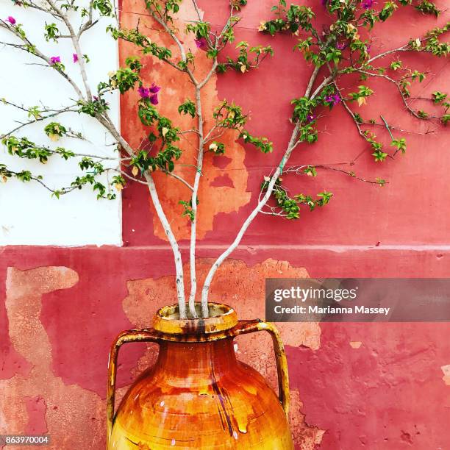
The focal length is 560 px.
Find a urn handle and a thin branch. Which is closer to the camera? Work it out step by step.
Urn handle: at (112, 368), depth ~ 147.0 cm
Thin branch: at (259, 204), depth ~ 174.3 cm
Depths: 147.0 < 174.3
Closer to the camera: urn handle
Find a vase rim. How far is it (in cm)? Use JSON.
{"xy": [195, 325], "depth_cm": 140.2}
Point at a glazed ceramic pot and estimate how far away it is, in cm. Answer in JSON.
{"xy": [199, 389], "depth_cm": 138.8}
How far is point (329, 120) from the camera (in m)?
1.873
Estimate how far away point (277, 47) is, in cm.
184.8
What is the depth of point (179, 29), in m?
1.815
